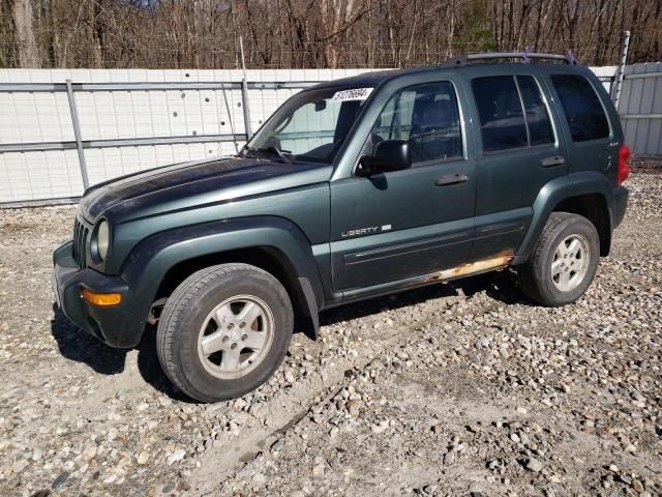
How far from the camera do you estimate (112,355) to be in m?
3.76

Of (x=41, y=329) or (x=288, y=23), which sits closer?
(x=41, y=329)

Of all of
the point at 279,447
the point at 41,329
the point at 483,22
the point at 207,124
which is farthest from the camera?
the point at 483,22

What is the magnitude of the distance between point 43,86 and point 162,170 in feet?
19.9

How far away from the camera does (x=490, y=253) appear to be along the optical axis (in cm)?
391

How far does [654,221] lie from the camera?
23.5ft

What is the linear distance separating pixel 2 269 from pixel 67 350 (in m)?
2.66

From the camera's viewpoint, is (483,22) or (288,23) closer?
(288,23)

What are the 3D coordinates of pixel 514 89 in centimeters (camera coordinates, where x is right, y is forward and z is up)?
(141, 389, 122)

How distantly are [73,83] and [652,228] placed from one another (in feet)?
30.0

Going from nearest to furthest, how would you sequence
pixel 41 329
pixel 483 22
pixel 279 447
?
pixel 279 447
pixel 41 329
pixel 483 22

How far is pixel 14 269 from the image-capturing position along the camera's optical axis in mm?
5805

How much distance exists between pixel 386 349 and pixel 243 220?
1.52m

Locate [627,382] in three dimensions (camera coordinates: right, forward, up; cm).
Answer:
(187, 320, -85)

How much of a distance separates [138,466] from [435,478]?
4.97 feet

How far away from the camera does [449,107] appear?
3.60 metres

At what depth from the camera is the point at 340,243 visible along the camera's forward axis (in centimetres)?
329

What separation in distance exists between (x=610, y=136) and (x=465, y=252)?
1.76 m

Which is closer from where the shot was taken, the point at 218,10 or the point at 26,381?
the point at 26,381

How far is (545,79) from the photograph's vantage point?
13.3 ft

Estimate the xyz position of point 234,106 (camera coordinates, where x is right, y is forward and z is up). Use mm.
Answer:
(-1847, 9672, 2716)

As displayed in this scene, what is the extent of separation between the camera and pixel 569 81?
4.19 metres

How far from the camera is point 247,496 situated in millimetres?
2375
